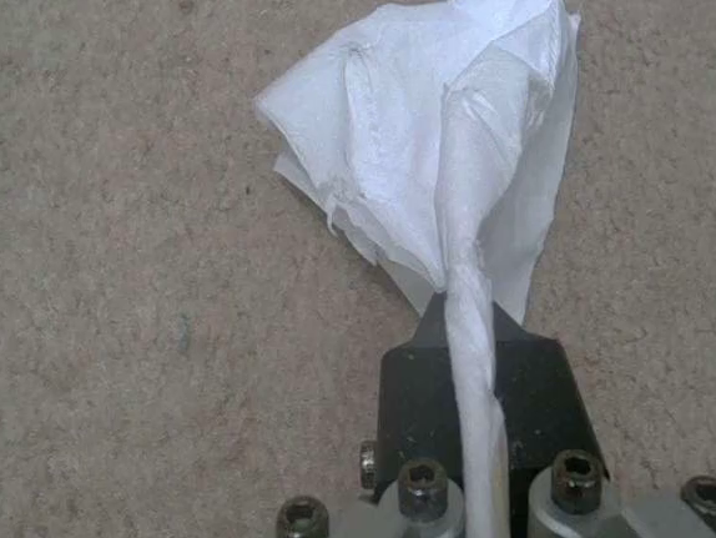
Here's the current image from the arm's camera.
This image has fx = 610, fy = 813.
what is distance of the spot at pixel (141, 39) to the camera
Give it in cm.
16.8 cm from the camera.
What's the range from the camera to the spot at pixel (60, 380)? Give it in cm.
13.5 cm, roughly.
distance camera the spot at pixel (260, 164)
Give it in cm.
About 15.6 cm from the camera.
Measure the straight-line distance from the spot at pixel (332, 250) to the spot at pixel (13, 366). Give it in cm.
Straight line: 7.2 cm.
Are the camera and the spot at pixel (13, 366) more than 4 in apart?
Yes.
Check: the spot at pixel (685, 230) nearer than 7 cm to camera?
No.
